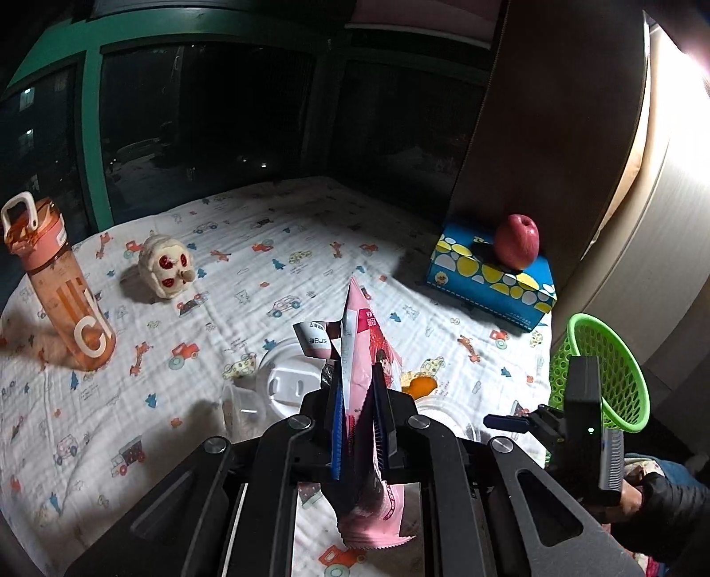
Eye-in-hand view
Which is the more faraway one, the pink snack wrapper @ [358, 370] or the blue tissue box @ [488, 284]?
Options: the blue tissue box | the pink snack wrapper
the blue tissue box
which is deeper pixel [405, 422] or the red apple @ [517, 242]
Options: pixel [405, 422] | the red apple @ [517, 242]
the red apple @ [517, 242]
How distant is pixel [542, 236] from the red apple @ [517, 242]?
Options: 33.0 cm | 17.0 cm
17.0 cm
